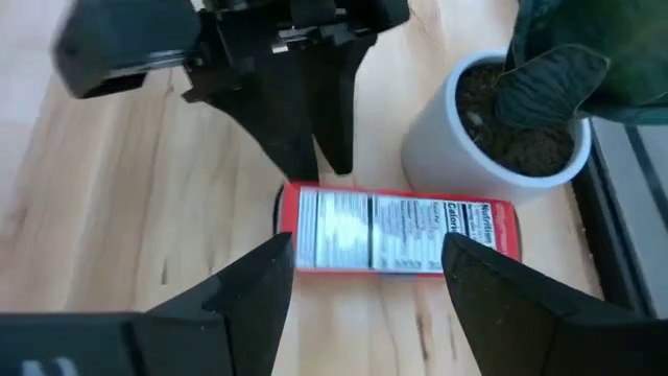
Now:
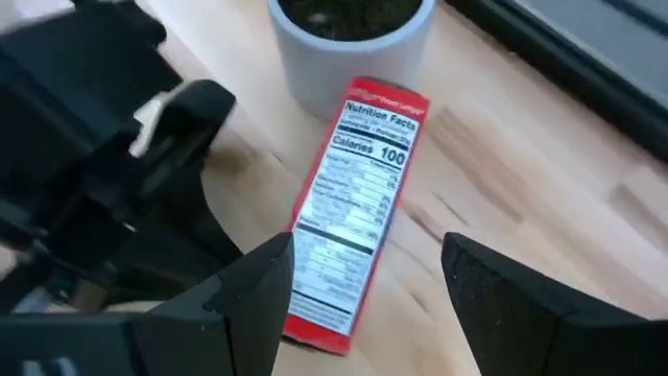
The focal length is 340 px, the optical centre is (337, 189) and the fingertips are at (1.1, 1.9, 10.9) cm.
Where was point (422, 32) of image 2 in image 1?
[537, 191]
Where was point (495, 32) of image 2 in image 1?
[589, 228]
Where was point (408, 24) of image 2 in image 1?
[535, 179]
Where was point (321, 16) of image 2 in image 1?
[479, 119]
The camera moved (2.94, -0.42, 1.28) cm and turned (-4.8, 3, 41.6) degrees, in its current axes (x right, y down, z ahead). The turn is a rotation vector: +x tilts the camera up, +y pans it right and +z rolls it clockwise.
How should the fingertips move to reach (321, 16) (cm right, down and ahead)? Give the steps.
In image 1: (479, 119)
Lens distortion: small
With the camera's turn undone = (479, 119) rotated by (4.8, -3, -41.6) degrees = (371, 20)
Parallax in x = 371 − 321 = 50 px
Pixels from centre = 371 − 337 = 34 px
Depth = (focal length × move right − pixels from centre × move ahead) ÷ parallax = (340 × 2.94 − 34 × 1.28) ÷ 50 = (999.6 − 43.52) ÷ 50 = 956.08 ÷ 50 = 19.1 cm
Right of the camera = (x − centre x) × depth ÷ focal length = (321 − 337) × 19.1 ÷ 340 = -0.9 cm
Down from the camera = (y − centre y) × depth ÷ focal length = (16 − 189) × 19.1 ÷ 340 = -9.7 cm
From the fingertips = (right, down, depth) − fingertips = (-0.9, -9.7, 19.1) − (1.1, 1.9, 10.9) = (-2.0, -11.6, 8.2) cm
If I closed now, would that point be between the fingertips? no
